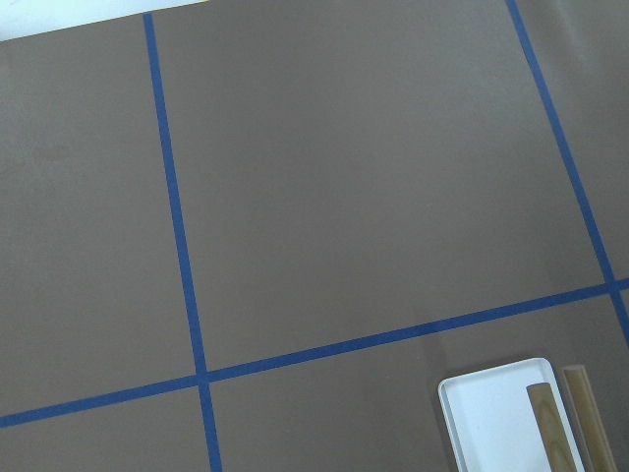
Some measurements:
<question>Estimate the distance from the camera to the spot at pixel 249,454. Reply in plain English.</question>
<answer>That's 41.3 cm.</answer>
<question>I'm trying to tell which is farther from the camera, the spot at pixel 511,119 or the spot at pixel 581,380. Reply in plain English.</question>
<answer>the spot at pixel 511,119</answer>
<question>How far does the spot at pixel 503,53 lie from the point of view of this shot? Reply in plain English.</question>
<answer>49.8 cm.</answer>
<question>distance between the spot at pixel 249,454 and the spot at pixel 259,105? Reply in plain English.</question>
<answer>Estimated: 34.6 cm.</answer>
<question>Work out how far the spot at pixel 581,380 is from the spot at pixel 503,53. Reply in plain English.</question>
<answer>About 35.0 cm, straight-line.</answer>
